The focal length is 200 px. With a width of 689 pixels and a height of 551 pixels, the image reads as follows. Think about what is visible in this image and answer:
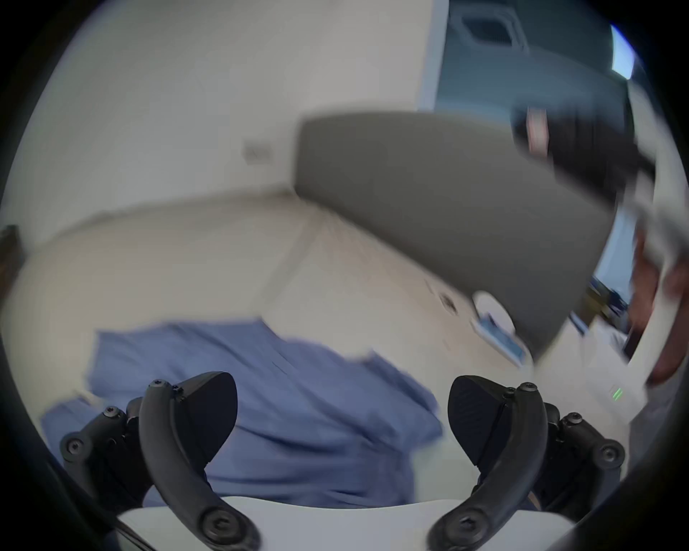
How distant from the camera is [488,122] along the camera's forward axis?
35.0 cm

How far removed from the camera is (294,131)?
107.8 cm

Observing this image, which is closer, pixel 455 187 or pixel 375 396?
pixel 375 396

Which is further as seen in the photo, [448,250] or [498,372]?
[448,250]

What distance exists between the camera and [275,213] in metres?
0.87

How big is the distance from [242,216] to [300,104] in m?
0.89

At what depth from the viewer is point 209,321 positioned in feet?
1.06

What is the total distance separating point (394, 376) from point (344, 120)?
96.7 cm

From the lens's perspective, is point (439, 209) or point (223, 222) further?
point (223, 222)

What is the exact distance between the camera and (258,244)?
0.60 m

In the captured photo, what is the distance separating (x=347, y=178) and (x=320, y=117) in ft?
1.44

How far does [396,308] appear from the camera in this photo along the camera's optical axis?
18.43 inches

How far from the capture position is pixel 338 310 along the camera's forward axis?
42.9 cm

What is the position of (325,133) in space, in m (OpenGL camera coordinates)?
(-0.096, 0.719, -0.861)

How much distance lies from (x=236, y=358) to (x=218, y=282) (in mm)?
213

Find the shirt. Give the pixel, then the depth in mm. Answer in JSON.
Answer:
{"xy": [298, 410], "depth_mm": 231}

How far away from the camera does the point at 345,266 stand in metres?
0.58

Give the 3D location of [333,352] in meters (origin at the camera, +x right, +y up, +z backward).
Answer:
(-0.020, -0.130, -0.333)
